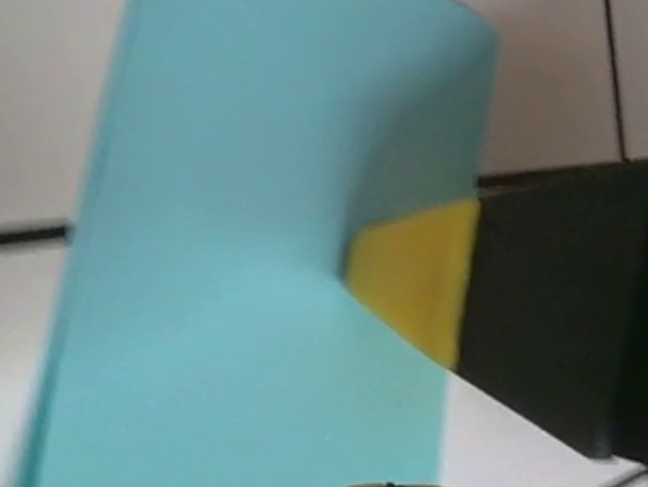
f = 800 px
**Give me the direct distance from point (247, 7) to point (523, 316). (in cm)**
9.0

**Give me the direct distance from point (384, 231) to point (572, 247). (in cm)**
4.5

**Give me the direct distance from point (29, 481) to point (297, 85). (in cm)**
9.9

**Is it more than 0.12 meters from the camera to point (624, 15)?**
yes

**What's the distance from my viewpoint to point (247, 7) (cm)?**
17.7

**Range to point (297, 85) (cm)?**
18.4

